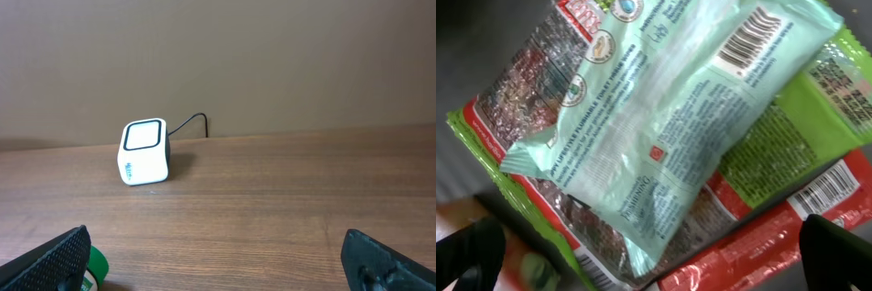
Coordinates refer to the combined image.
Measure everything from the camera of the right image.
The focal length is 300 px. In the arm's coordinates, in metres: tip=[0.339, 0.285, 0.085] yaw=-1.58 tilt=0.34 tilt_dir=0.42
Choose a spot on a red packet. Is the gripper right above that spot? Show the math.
Red packet: at (777, 238)
Spot straight below the gripper: (669, 172)
Offset right in the picture ≈ 0.055 m
Offset up in the picture ≈ -0.028 m
Picture right, in the arm's axes = (cos(yaw), sin(yaw)) = (cos(-1.58), sin(-1.58)) = (-0.009, -1.000)
Picture up, in the arm's axes = (-sin(yaw), cos(yaw)) = (1.000, -0.009)
Move = offset right · picture right + offset up · picture up = 0.055 · (-0.009, -1.000) + (-0.028) · (1.000, -0.009) = (-0.028, -0.055) m
Target = tip + move = (0.339, 0.285) + (-0.028, -0.055) = (0.311, 0.230) m
Distance to move = √((-0.028)² + (-0.055)²) = 0.062 m
Lined up (within 0.02 m)? 0.062 ≥ 0.02, so no
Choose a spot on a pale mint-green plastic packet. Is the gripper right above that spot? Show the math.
Pale mint-green plastic packet: at (671, 118)
Spot straight below the gripper: (669, 172)
Offset right in the picture ≈ 0.005 m
Offset up in the picture ≈ 0.034 m
Picture right, in the arm's axes = (cos(yaw), sin(yaw)) = (cos(-1.58), sin(-1.58)) = (-0.009, -1.000)
Picture up, in the arm's axes = (-sin(yaw), cos(yaw)) = (1.000, -0.009)
Move = offset right · picture right + offset up · picture up = 0.005 · (-0.009, -1.000) + 0.034 · (1.000, -0.009) = (0.034, -0.005) m
Target = tip + move = (0.339, 0.285) + (0.034, -0.005) = (0.373, 0.280) m
Distance to move = √(0.034² + (-0.005)²) = 0.034 m
Lined up (within 0.02 m)? 0.034 ≥ 0.02, so no
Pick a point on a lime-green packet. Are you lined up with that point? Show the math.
Lime-green packet: at (844, 98)
Spot straight below the gripper: (669, 172)
Offset right in the picture ≈ 0.073 m
Offset up in the picture ≈ 0.042 m
Picture right, in the arm's axes = (cos(yaw), sin(yaw)) = (cos(-1.58), sin(-1.58)) = (-0.009, -1.000)
Picture up, in the arm's axes = (-sin(yaw), cos(yaw)) = (1.000, -0.009)
Move = offset right · picture right + offset up · picture up = 0.073 · (-0.009, -1.000) + 0.042 · (1.000, -0.009) = (0.041, -0.073) m
Target = tip + move = (0.339, 0.285) + (0.041, -0.073) = (0.380, 0.212) m
Distance to move = √(0.041² + (-0.073)²) = 0.084 m
Lined up (within 0.02 m)? 0.084 ≥ 0.02, so no
